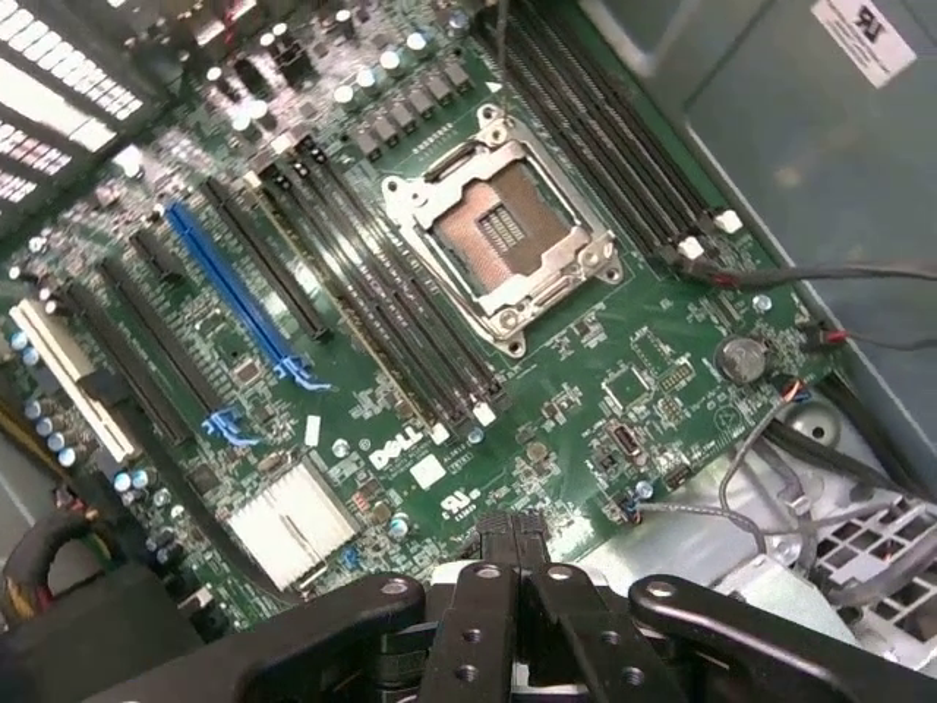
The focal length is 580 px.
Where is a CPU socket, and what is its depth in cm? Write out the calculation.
Pixel: (495, 220)
Opposite edges: (446, 155), (557, 302)
Apparent span = √((557 − 446)² + (302 − 155)²) = 184 px
Real span ≈ 8.5 cm
Depth = focal length × real span / apparent span = 580 × 8.5 / 184 = 26.8 cm
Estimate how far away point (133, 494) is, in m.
0.261
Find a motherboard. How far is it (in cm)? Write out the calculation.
Pixel: (382, 303)
Opposite edges: (135, 514), (657, 112)
Apparent span = √((657 − 135)² + (514 − 112)²) = 659 px
Real span ≈ 30.8 cm
Depth = focal length × real span / apparent span = 580 × 30.8 / 659 = 27.1 cm
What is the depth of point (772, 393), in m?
0.264
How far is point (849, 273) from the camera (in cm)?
18.6
